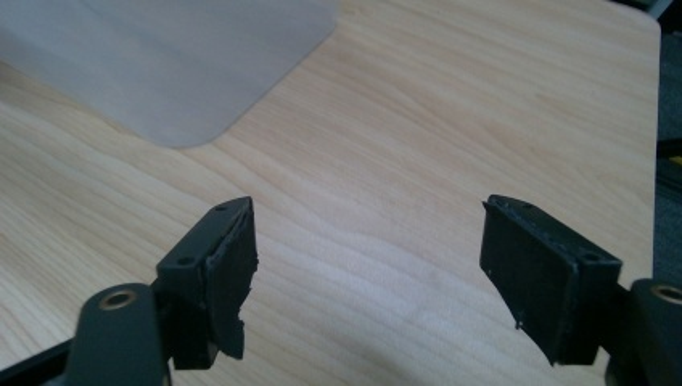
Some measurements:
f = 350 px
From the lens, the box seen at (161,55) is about 23.1 cm away.
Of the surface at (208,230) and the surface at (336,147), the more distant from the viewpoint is the surface at (336,147).
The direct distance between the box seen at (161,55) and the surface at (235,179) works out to 11.8 cm.
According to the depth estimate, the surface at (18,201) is 16.2 cm from the camera.
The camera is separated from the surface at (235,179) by 18.0 cm.
